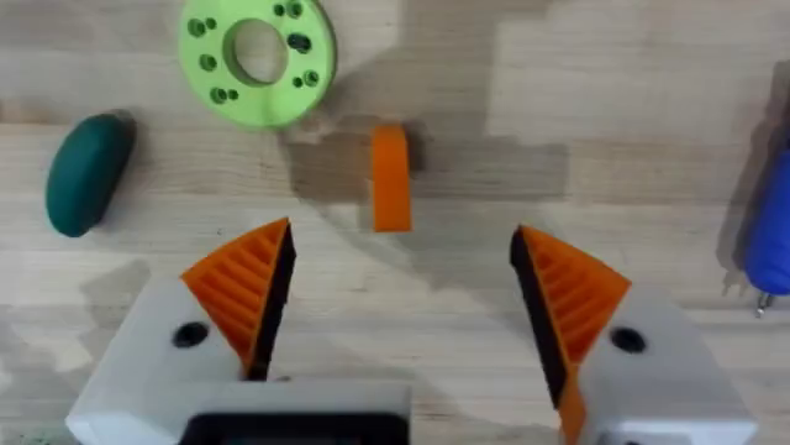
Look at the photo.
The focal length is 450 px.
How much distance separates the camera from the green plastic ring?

The green plastic ring appears at a camera distance of 0.258 m.

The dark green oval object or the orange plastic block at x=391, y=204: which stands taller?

The one that's taller is the orange plastic block.

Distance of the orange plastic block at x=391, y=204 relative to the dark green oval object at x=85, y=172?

In the real scene, the dark green oval object at x=85, y=172 and the orange plastic block at x=391, y=204 are separated by 0.191 m, point to point.

